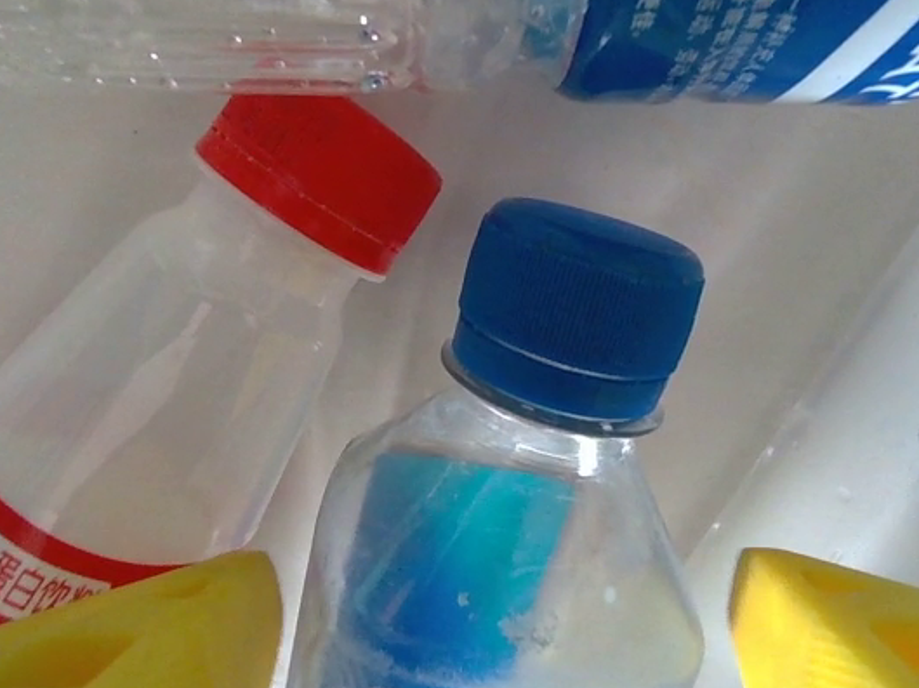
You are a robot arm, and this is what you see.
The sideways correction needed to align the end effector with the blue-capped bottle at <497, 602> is 0.1 centimetres left.
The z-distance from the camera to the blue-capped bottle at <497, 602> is 9.0 centimetres.
